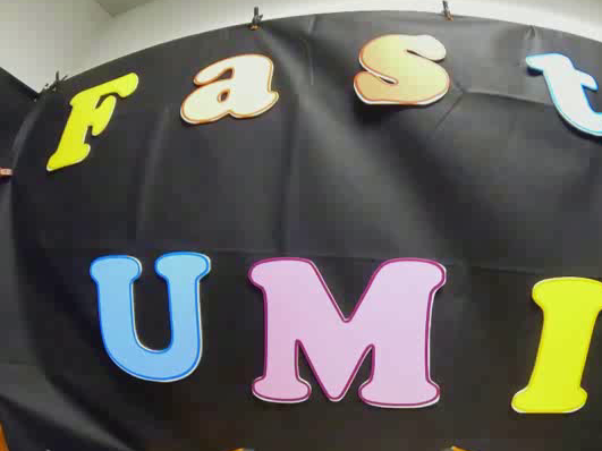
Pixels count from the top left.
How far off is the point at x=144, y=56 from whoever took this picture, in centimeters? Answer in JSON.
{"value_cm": 86.3}
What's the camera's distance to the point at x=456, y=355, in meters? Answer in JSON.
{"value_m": 0.543}
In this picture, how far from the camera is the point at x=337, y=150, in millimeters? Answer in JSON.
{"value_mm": 682}
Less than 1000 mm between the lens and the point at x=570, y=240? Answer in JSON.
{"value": true}
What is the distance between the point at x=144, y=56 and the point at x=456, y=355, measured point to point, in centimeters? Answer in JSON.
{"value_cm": 112.0}
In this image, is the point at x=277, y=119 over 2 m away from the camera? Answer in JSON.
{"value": false}
